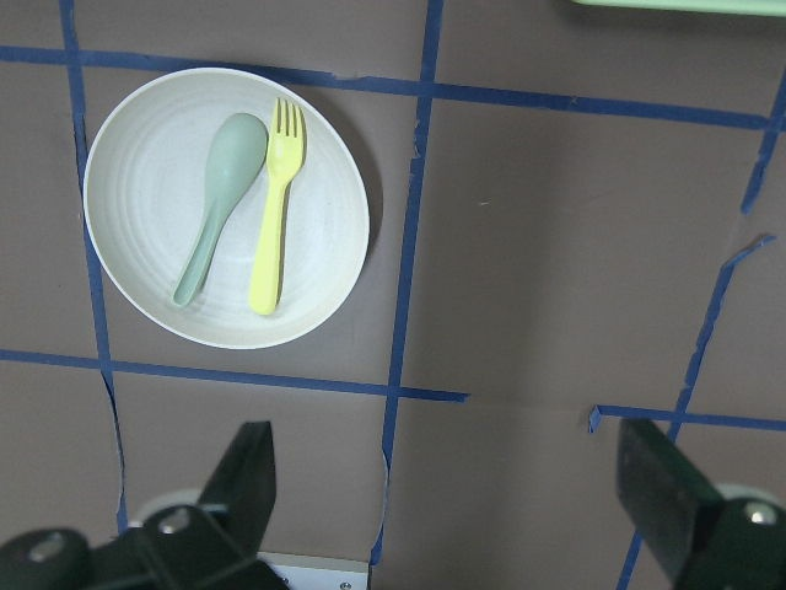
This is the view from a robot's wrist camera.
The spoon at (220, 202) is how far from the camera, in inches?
16.0 inches
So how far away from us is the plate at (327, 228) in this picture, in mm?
424 millimetres
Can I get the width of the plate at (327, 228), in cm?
19.8 centimetres
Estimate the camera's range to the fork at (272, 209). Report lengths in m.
0.409 metres
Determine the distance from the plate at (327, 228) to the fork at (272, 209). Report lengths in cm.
4.2 centimetres
